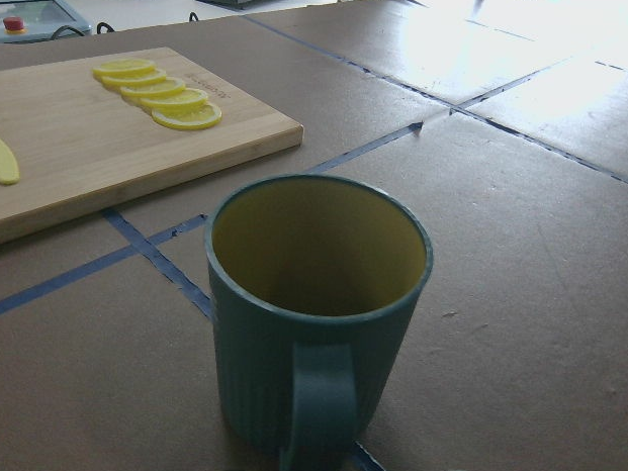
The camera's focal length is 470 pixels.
Guess how far point x=539, y=58 is from the lens. Report lengths in mm.
Answer:
About 748 millimeters
Point x=227, y=106 is how far from the camera (mm)?
Answer:
About 437 millimeters
Point x=191, y=246 is how far from the camera (mm)?
Answer:
About 303 millimeters
Let me check the distance from point x=2, y=374 to point x=191, y=399. Report lengths in mm.
Answer:
About 89 millimeters
For this image, determine the depth of point x=191, y=399. Report lengths in mm.
Answer:
About 218 millimeters
How far back from the lens is point x=81, y=42 (mm)?
Answer:
About 570 millimeters
Please report the distance between the lens and point x=2, y=374. Report lengths in mm.
Answer:
About 217 millimeters
